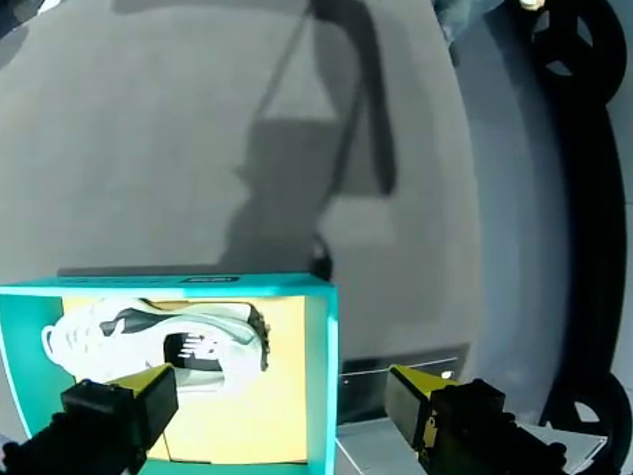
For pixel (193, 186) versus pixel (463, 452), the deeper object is pixel (193, 186).
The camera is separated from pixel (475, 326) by 40.5 cm.
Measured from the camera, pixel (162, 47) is 33.8 cm away.
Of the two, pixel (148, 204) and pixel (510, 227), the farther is pixel (510, 227).
